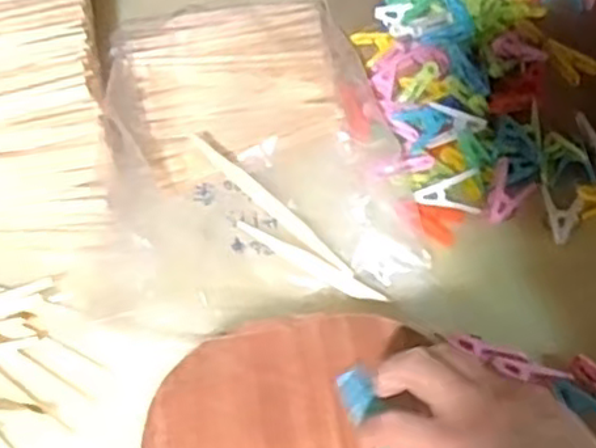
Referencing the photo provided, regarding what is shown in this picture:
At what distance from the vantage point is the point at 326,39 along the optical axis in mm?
747

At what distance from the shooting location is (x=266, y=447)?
1.624 feet

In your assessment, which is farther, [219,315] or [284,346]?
[219,315]

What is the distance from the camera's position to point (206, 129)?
715 mm

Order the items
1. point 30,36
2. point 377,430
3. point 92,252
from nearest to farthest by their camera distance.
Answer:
point 377,430
point 92,252
point 30,36

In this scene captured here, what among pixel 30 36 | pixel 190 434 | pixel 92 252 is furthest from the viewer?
pixel 30 36

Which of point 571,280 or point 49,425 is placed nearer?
point 49,425

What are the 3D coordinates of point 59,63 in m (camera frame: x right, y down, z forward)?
(-0.194, -0.130, 0.682)

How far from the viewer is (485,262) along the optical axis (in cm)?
64.0

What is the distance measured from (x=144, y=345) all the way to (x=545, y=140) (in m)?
0.365

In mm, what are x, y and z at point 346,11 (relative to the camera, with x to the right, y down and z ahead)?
(45, -198, 790)

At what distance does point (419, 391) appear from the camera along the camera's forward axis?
419mm

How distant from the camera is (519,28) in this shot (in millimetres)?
792

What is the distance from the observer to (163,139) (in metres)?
0.712

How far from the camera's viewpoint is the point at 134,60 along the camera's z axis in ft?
2.389

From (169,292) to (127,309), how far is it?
0.033m

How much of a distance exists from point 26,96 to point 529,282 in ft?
1.375

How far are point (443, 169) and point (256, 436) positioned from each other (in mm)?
293

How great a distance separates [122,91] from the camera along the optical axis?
684mm

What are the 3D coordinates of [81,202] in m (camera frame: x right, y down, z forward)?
(-0.170, -0.017, 0.652)

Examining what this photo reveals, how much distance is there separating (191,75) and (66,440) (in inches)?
12.83

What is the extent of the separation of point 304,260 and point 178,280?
9.6 centimetres
